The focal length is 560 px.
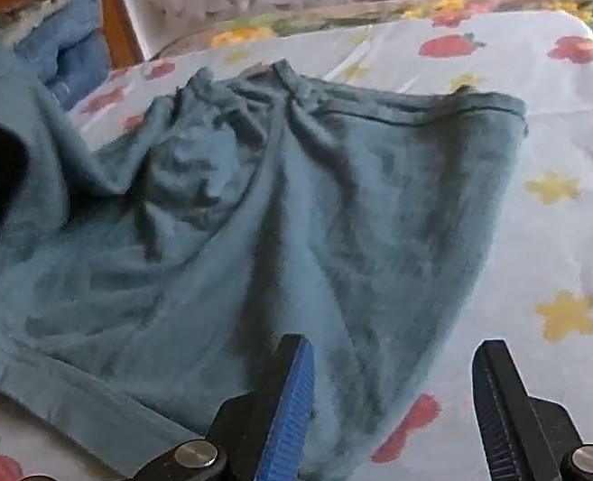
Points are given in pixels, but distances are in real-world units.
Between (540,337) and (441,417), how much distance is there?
0.156 feet

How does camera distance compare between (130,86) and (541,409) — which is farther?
(130,86)

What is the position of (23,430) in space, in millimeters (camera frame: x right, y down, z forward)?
(-126, 85, 220)

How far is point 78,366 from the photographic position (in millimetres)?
232

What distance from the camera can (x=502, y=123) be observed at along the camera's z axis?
0.273 m

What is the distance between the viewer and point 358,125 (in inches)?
12.79

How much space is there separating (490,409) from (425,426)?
3.29 inches

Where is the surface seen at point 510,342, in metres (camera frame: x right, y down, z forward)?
(0.076, 0.038, 0.187)

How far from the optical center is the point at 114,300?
26.1 centimetres

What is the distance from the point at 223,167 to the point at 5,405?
7.01 inches

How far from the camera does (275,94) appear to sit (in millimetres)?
399

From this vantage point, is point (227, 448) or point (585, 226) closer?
point (227, 448)

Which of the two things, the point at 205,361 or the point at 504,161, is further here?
the point at 504,161

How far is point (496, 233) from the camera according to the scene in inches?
9.20

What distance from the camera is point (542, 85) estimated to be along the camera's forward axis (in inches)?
12.67

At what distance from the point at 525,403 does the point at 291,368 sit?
45 millimetres

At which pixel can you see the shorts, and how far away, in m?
(263, 242), 0.264 m

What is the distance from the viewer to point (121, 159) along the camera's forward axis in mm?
369
